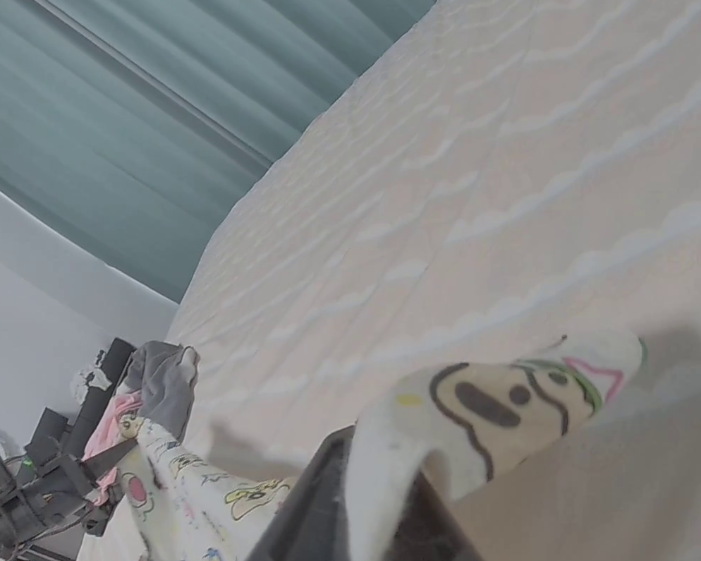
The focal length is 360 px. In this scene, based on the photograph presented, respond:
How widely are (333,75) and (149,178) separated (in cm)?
115.3

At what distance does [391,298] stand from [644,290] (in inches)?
7.69

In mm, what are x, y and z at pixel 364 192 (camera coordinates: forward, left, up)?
(481, -19, 117)

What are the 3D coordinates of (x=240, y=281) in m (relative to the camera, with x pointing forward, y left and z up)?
(0.774, 0.238, -0.006)

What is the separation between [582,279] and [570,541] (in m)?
0.129

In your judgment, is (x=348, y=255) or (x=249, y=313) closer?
(x=348, y=255)

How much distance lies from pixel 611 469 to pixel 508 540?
0.057 m

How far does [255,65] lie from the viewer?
1.235m

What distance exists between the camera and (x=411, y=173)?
398 mm

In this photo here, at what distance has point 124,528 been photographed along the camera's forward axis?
0.596 metres

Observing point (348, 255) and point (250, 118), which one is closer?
point (348, 255)

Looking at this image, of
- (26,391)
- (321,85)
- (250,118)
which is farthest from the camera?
(26,391)

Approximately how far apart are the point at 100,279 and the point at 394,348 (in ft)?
8.987

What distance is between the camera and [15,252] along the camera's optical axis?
1.942 m

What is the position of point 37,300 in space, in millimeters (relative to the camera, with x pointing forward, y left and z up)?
(2028, 2129, -188)

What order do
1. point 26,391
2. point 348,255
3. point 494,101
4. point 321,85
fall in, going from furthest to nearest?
1. point 26,391
2. point 321,85
3. point 348,255
4. point 494,101

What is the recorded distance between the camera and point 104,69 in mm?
1261

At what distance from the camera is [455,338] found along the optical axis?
0.779ft

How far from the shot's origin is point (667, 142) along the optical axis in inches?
6.39

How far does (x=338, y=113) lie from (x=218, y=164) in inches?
37.77

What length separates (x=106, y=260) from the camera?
7.733 feet

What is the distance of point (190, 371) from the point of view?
2.281 ft

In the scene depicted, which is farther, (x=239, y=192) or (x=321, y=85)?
(x=239, y=192)
